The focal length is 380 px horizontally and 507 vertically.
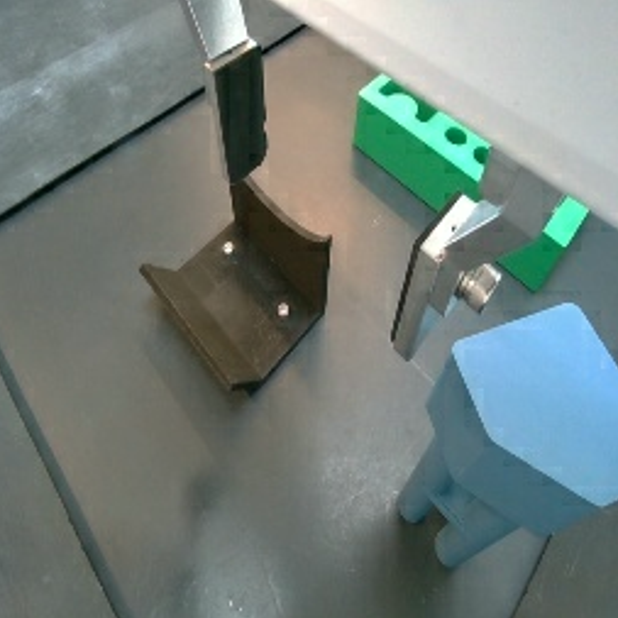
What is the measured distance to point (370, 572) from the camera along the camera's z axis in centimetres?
25.5

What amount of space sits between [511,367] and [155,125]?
0.443 meters

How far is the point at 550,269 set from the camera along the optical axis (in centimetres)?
33.7

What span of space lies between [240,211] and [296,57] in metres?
0.259

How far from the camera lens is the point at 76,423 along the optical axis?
0.959ft

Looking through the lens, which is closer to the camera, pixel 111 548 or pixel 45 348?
pixel 111 548

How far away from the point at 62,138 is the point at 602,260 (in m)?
0.573

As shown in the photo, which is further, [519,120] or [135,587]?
[135,587]

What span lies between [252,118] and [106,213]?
308mm

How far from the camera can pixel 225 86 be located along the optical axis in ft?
0.442

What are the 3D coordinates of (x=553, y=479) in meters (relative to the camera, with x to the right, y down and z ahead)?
(0.086, 0.045, 0.135)

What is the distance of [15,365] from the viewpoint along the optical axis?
1.026 ft

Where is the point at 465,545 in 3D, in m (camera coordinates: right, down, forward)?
(0.092, 0.105, 0.224)

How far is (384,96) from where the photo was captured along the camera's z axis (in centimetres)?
40.5

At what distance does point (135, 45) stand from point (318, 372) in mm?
372

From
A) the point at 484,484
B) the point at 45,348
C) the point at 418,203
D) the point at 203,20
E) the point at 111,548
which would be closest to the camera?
the point at 203,20

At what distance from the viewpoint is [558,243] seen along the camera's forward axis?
321 mm

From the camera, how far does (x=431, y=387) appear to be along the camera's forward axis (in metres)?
0.315

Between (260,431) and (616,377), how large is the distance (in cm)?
22.0

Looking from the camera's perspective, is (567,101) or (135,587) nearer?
(567,101)

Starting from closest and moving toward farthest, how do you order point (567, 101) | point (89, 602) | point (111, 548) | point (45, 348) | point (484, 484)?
point (567, 101) < point (484, 484) < point (89, 602) < point (111, 548) < point (45, 348)

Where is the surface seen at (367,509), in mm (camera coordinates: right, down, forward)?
(42, 108, 272)

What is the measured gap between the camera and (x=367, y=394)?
310 mm
